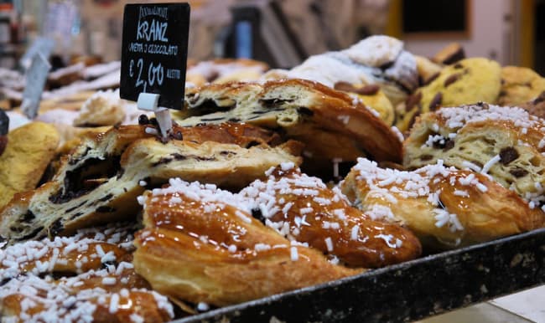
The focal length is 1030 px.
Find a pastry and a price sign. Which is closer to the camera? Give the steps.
Pastry: at (219, 249), depth ≈ 57.1 cm
Price sign: at (34, 84), depth ≈ 112.3 cm
Compare the depths: 57.1 < 112.3
Closer to the camera: pastry
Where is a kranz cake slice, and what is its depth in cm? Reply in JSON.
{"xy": [298, 118], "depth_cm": 69.8}
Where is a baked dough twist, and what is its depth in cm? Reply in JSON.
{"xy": [328, 220], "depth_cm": 61.6}
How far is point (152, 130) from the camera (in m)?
0.649
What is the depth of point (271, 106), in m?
0.714
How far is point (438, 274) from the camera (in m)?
0.603
